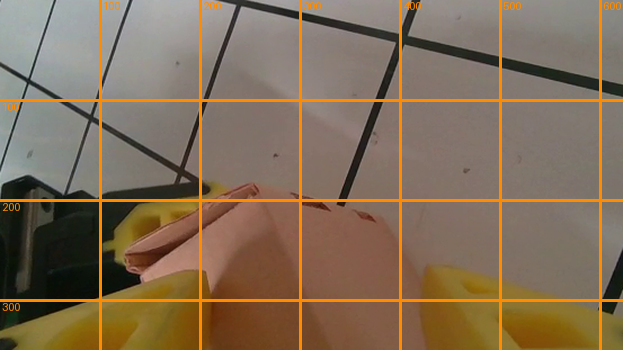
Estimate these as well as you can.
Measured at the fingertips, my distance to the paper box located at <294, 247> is one centimetre.
